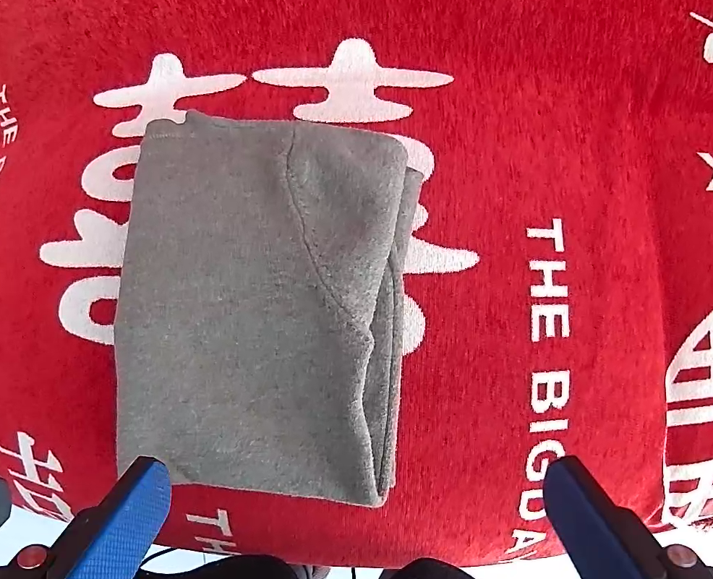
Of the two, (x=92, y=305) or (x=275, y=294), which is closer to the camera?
(x=275, y=294)

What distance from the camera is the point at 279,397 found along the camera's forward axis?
260 millimetres

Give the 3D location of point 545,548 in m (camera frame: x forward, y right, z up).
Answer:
(0.268, 0.143, -0.191)

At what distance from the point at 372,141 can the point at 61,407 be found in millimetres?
354

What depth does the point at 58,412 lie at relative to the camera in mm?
332

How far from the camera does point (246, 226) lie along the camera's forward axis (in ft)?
0.96

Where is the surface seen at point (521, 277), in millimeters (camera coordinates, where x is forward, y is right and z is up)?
(315, 122, 10)

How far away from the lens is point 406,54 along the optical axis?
0.39m

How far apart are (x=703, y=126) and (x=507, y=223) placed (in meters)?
0.33

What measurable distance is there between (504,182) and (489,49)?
0.16 metres

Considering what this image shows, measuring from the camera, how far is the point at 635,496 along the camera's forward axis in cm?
27.5

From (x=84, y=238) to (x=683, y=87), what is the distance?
2.162 ft

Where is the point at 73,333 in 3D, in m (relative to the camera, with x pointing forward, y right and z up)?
(0.343, -0.258, -0.034)

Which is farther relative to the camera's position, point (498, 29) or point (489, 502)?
point (498, 29)

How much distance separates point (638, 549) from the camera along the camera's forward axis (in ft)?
0.20

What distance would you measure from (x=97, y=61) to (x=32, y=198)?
167mm

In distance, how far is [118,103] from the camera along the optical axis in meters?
0.41

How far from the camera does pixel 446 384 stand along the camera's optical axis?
296mm

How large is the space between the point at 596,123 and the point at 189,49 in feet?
1.38

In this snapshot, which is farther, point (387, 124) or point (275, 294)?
point (387, 124)

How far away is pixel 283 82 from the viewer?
39.8cm
